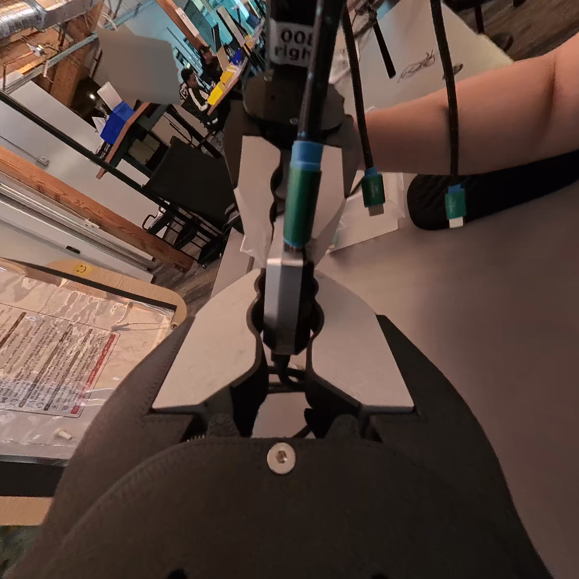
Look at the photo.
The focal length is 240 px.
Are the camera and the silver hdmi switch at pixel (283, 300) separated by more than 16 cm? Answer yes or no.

No

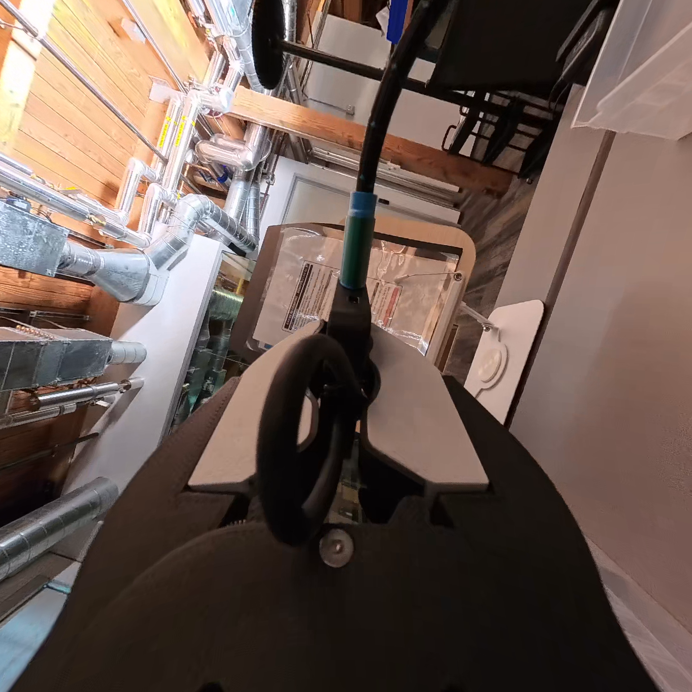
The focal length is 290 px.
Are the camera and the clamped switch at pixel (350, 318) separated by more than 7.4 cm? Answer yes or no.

Yes

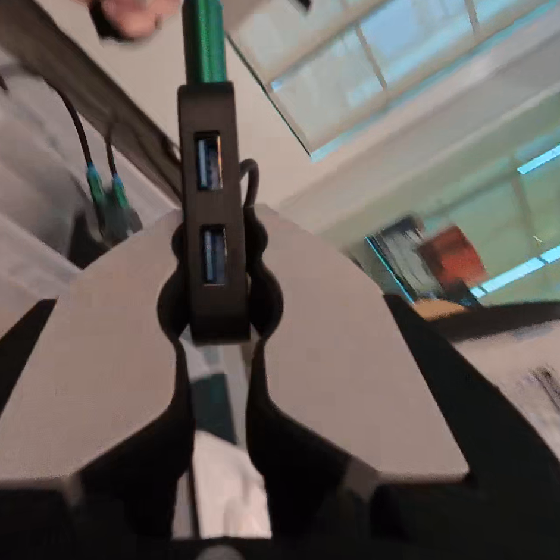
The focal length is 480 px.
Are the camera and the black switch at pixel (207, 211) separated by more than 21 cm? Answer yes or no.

No

